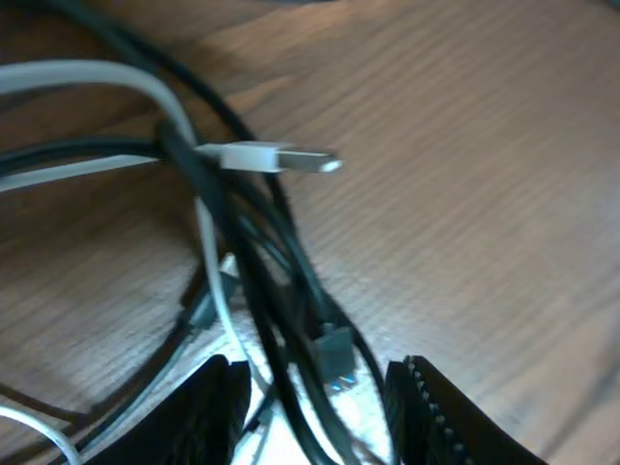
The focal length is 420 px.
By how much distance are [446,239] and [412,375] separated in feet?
0.33

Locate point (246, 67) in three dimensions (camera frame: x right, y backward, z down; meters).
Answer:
(-0.022, -0.145, -0.057)

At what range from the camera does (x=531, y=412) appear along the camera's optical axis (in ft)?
0.66

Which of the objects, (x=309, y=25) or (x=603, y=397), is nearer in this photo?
(x=309, y=25)

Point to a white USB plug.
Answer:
(277, 158)

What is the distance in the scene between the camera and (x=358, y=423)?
0.17 meters

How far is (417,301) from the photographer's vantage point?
0.17 m

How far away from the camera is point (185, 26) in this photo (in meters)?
0.14

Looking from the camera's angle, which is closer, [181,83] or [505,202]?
[181,83]

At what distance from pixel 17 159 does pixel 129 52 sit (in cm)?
4.7

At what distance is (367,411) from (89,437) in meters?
0.10

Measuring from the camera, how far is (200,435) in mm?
76

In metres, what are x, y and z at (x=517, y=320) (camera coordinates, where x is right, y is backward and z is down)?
(0.096, -0.192, 0.041)

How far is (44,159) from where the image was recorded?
129 millimetres

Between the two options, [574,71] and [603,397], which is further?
[603,397]

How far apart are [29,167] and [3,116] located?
1.6 cm

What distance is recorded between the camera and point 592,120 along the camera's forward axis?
0.20 m

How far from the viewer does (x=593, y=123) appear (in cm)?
19.6
